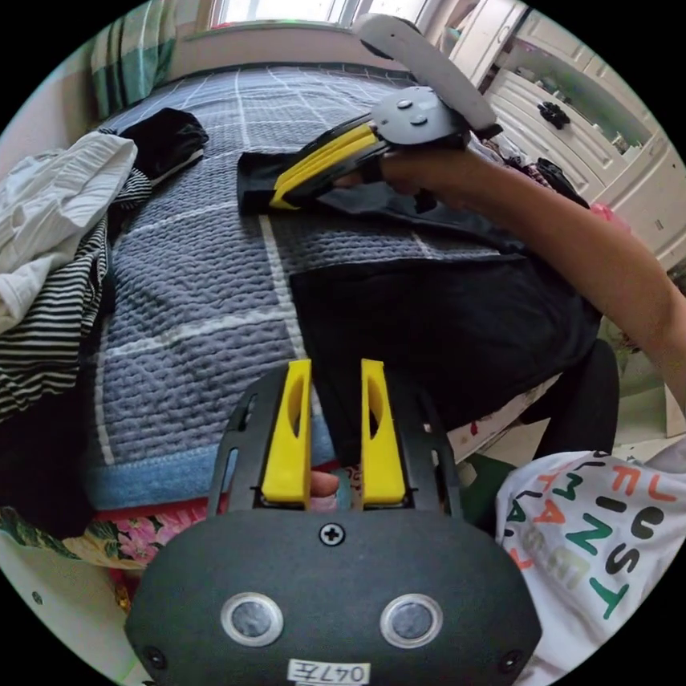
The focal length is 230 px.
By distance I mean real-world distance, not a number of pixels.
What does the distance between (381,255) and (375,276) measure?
38 mm

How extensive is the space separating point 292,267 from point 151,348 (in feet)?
0.493

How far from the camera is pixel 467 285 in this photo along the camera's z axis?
0.265 m

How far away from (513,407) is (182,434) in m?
0.382

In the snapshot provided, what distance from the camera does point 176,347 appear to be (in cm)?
15.6

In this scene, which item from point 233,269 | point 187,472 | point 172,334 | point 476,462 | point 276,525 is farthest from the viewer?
point 476,462

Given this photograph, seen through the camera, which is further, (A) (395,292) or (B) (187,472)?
(A) (395,292)

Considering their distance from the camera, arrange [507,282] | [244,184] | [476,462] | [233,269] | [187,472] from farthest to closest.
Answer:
[476,462] → [507,282] → [244,184] → [233,269] → [187,472]

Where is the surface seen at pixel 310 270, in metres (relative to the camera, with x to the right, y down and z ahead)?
(-0.031, -0.070, 0.213)

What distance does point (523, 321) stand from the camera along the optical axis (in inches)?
10.89

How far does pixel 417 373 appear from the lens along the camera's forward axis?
0.654 ft

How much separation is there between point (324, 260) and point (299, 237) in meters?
0.040

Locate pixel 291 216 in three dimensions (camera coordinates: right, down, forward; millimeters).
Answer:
(-57, -146, 235)

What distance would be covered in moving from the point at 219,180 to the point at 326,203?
0.163 m

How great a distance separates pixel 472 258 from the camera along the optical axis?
0.944 ft

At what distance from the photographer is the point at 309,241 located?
227mm

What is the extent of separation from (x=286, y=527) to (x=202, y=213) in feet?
0.989

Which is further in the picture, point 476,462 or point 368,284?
point 476,462

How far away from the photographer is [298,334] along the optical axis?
0.610 ft

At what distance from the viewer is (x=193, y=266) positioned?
185 mm

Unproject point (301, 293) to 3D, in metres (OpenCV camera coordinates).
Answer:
(-0.037, -0.045, 0.200)

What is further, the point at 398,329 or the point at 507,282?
the point at 507,282

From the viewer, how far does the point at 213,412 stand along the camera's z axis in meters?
0.148
